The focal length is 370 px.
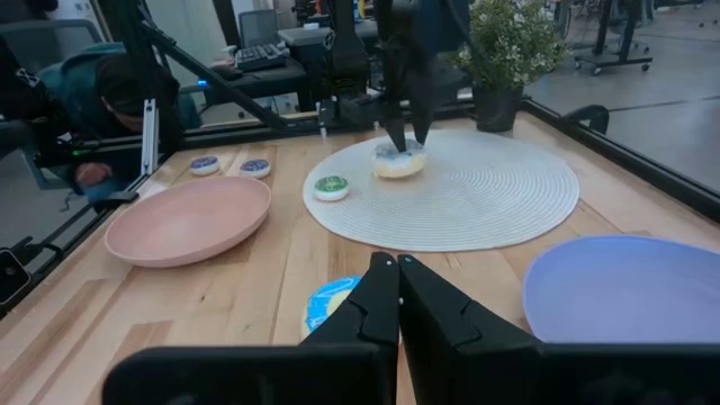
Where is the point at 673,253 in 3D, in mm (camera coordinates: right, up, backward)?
(270, -41, -309)

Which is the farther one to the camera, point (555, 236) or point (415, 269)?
point (555, 236)

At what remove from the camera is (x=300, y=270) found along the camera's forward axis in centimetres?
37.3

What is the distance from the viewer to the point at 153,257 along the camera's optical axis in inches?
16.14

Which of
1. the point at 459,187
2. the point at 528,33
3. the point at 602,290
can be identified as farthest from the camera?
the point at 528,33

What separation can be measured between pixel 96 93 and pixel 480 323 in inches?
35.42

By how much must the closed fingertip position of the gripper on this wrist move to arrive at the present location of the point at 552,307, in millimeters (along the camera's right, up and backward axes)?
(142, -62, -177)

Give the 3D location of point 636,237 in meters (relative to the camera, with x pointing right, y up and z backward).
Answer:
(0.249, -0.029, -0.324)

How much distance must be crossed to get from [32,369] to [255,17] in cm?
219.6

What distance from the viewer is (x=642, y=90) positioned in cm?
310.6

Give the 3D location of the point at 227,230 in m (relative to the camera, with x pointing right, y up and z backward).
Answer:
(-0.161, -0.030, -0.447)

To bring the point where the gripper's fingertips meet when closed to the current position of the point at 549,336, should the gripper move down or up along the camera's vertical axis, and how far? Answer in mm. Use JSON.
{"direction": "down", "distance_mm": 75}

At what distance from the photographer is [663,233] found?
14.30 inches

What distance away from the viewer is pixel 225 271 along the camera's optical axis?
0.384 meters

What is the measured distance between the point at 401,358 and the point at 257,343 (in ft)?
0.384

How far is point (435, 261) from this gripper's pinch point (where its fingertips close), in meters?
0.266

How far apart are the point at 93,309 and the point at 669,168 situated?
0.670 meters

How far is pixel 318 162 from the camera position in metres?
0.617

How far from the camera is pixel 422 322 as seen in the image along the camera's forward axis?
0.075 m

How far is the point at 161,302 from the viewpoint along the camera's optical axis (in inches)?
13.85

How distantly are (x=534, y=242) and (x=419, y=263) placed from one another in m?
0.320

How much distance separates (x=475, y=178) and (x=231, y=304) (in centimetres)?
35.2

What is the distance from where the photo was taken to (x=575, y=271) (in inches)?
12.38

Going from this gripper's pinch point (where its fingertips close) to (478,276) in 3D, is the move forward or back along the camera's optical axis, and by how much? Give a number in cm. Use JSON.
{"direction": "forward", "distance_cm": 22.9}

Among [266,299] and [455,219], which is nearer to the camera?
[266,299]

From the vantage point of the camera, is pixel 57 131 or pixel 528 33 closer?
pixel 528 33

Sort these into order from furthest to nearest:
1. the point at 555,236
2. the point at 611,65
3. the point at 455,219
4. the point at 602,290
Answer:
the point at 611,65
the point at 455,219
the point at 555,236
the point at 602,290
